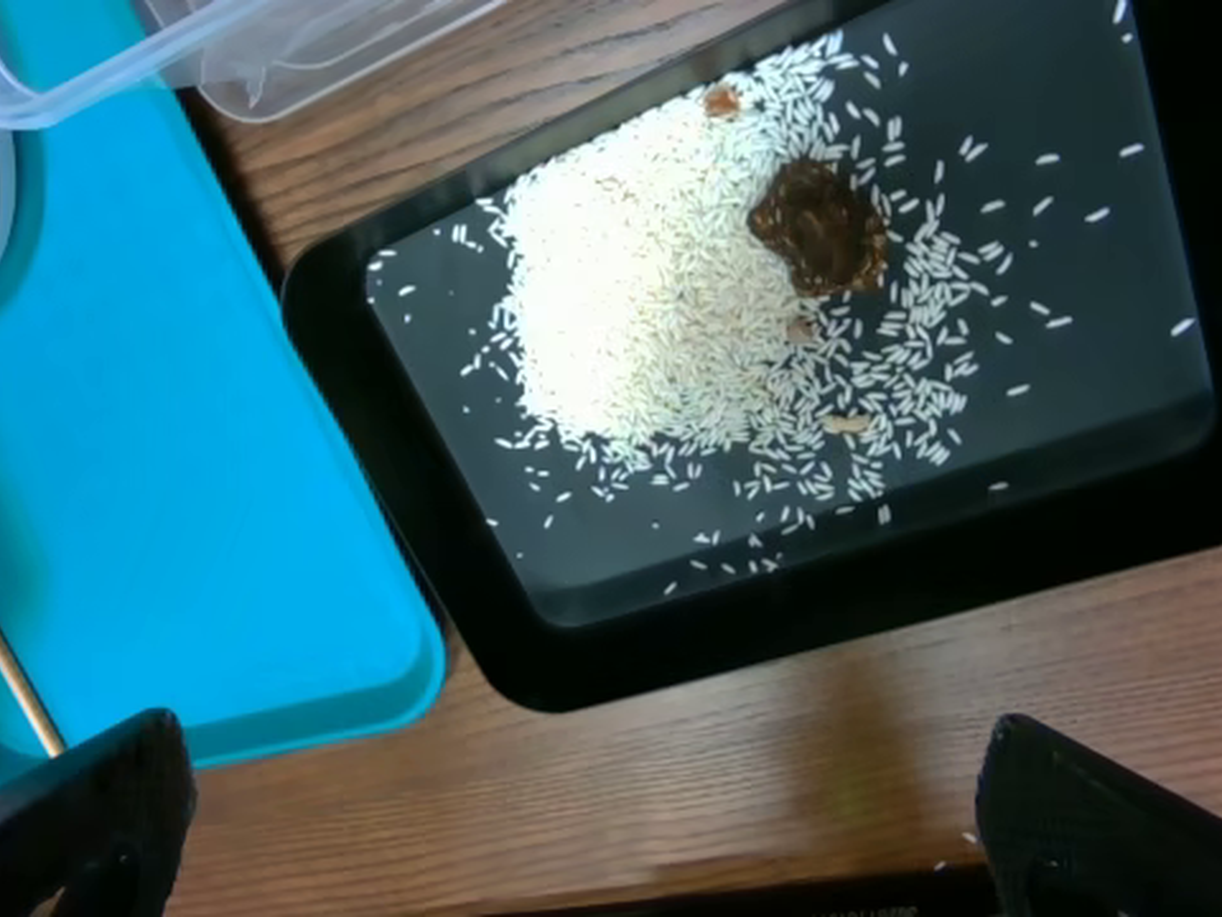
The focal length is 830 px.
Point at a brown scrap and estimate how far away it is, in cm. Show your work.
Pixel: (818, 225)
Edges: (778, 173), (867, 291)
Span in the image = sqrt((867 - 778)**2 + (291 - 173)**2) = 148 px
True span ~ 4.5 cm
Depth = focal length * true span / span in the image = 830 * 4.5 / 148 = 25.2 cm
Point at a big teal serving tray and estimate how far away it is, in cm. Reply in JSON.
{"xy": [110, 424], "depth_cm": 33.8}
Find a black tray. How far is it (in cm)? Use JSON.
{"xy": [1162, 454], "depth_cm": 26.8}
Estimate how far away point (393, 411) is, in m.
0.303
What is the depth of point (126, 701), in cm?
40.4
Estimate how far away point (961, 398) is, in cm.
27.3
